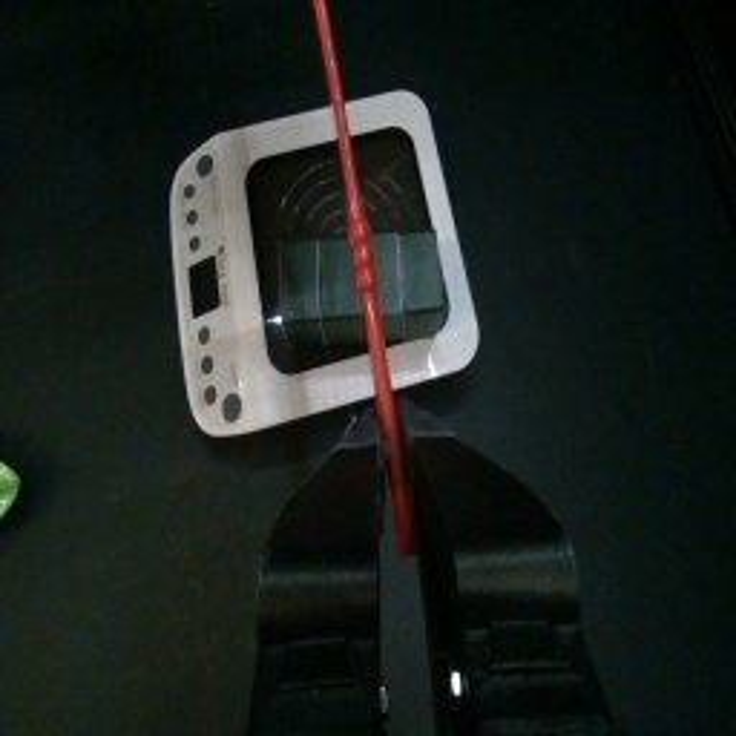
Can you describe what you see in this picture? My black gripper is holding a thin red rod above a white device with round grey buttons, which has a dark green block on it, all on a dark surface.
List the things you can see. Red rod, white device with buttons, dark green block, black gripper, bright green object at the edge
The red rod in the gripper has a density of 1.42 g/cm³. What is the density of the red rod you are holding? The red rod has a density of 1.42 g/cm³.
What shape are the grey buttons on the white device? The grey buttons are round.
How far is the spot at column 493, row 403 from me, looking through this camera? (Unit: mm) ~303 mm.
